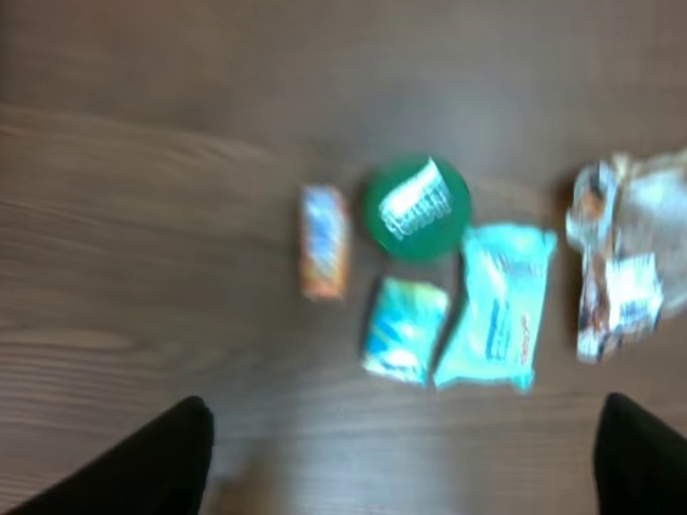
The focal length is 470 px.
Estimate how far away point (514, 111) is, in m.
0.360
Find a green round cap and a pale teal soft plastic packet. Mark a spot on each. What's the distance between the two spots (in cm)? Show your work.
Green round cap: at (419, 198), depth: about 27.7 cm
Pale teal soft plastic packet: at (508, 250), depth: about 35.6 cm
Gap in the image plane: about 7.8 cm
Depth gap = 35.6 - 27.7 = 7.9 cm
Distance = sqrt(gap in the image plane^2 + depth gap^2) = sqrt(7.8^2 + 7.9^2) = 11.1 cm
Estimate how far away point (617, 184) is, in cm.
35.5
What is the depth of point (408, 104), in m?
0.353
